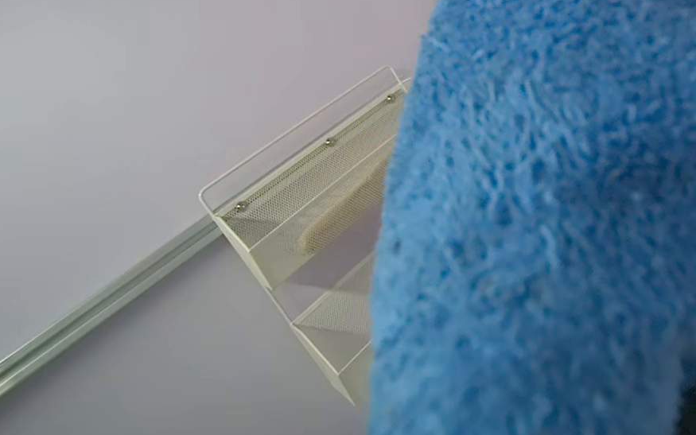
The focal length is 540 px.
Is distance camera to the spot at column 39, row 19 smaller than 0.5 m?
No

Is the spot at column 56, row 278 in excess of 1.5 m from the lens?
No

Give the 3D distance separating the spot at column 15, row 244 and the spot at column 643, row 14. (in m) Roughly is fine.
0.78 m

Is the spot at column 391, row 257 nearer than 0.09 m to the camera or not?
Yes

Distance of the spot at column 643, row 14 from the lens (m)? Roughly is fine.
0.06 m

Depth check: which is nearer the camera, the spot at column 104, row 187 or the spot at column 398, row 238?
The spot at column 398, row 238

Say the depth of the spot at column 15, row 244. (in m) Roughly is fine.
0.73 m

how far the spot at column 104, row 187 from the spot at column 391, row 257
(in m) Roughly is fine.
0.75 m

